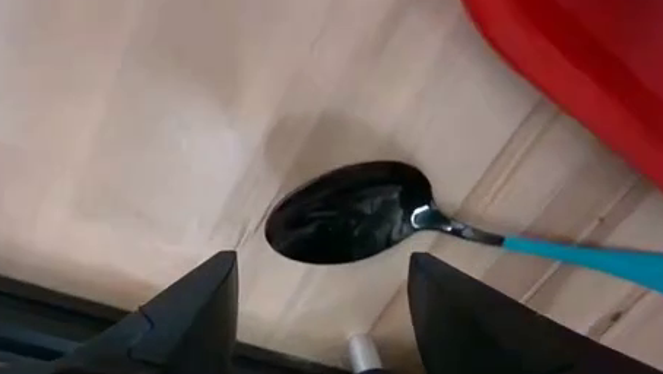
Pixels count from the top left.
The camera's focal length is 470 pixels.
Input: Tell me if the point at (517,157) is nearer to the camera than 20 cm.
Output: Yes.
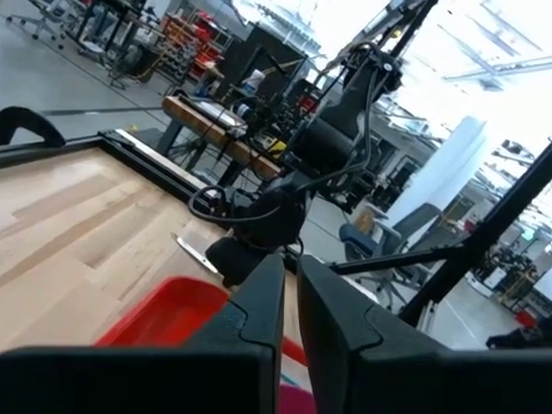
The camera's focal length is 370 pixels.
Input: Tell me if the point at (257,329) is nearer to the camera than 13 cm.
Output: Yes.
